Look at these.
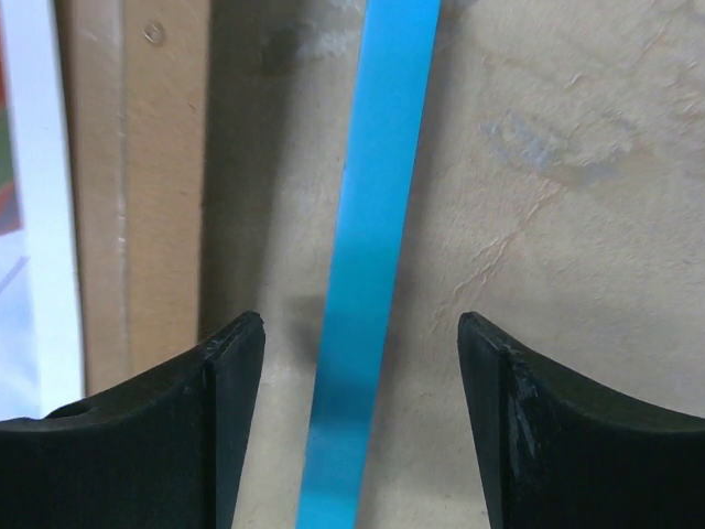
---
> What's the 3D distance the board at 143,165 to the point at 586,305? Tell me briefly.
It's about 14.0 centimeters.
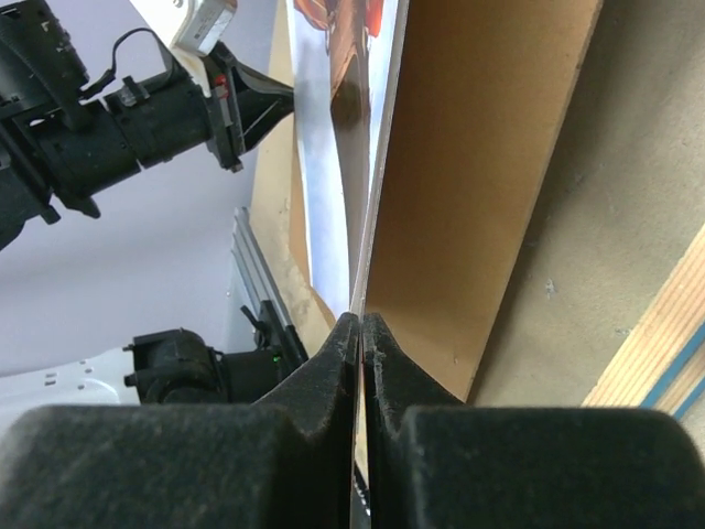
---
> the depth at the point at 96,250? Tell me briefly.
I'd estimate 67.3 centimeters.
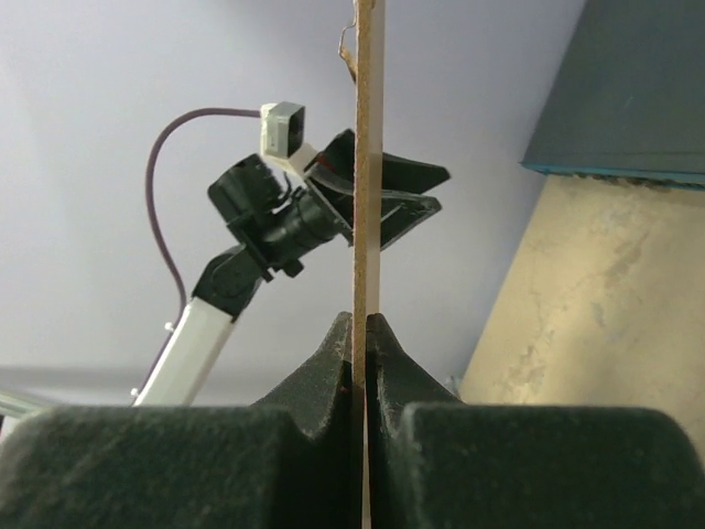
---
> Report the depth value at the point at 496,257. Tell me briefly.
Maybe 81.7 centimeters.
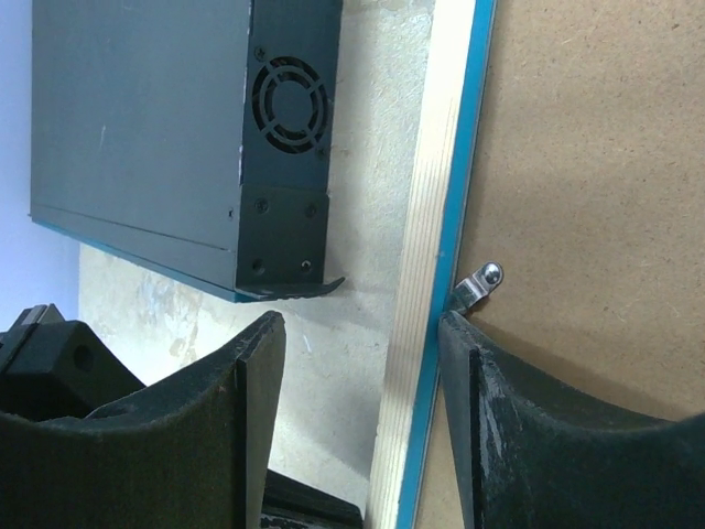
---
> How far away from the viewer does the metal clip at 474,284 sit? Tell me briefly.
About 14.6 centimeters.
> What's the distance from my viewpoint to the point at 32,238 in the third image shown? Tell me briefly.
The camera is 85.2 centimeters from the point at 32,238 in the third image shown.
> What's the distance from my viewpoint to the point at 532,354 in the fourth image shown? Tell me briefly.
Roughly 13.4 centimeters from the viewpoint.
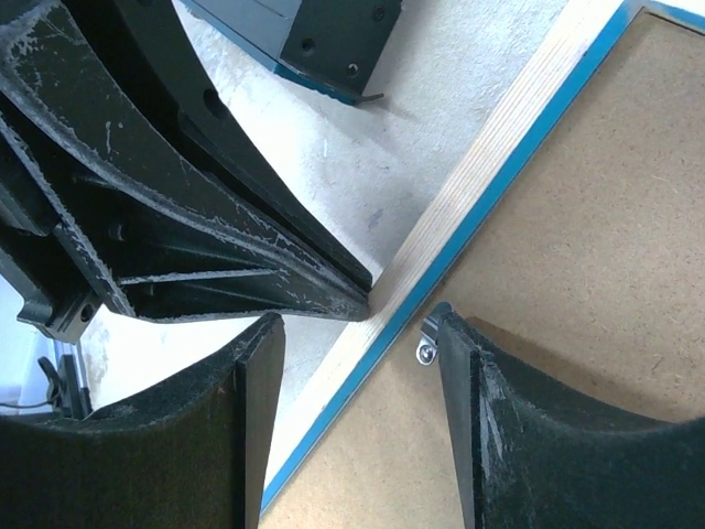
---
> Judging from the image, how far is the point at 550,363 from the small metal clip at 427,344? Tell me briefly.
Best guess: 4.3 centimeters.
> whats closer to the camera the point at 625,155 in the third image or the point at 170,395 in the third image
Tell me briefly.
The point at 625,155 in the third image is nearer the lens.
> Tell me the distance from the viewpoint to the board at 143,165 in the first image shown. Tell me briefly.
It's about 12.5 centimeters away.
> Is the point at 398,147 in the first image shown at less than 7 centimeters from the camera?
No.
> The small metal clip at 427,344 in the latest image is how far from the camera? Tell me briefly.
Its depth is about 15.9 centimeters.
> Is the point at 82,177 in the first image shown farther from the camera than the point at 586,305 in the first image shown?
No.
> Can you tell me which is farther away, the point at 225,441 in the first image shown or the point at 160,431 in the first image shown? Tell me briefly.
The point at 225,441 in the first image shown is the farther one.
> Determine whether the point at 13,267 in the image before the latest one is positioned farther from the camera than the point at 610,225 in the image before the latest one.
Yes.
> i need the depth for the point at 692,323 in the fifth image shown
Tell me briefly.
Roughly 10.3 centimeters from the viewpoint.
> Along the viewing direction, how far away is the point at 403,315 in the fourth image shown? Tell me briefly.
It's roughly 15.9 centimeters from the lens.
